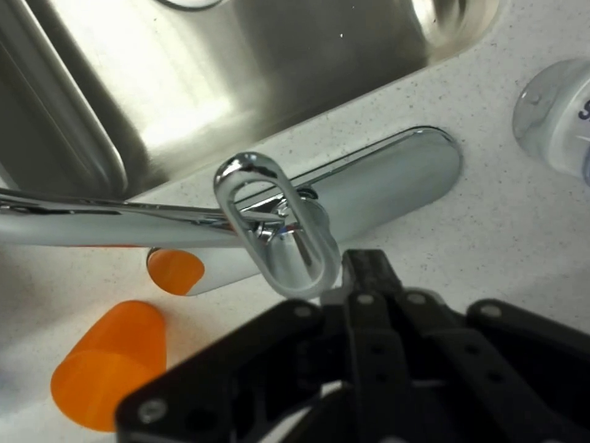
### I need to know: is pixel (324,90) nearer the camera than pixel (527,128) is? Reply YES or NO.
NO

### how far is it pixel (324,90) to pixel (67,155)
25.9cm

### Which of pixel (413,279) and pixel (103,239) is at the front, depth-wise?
Pixel (103,239)

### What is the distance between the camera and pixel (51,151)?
41.9cm

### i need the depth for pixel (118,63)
44.0cm

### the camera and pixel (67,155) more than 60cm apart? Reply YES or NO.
NO

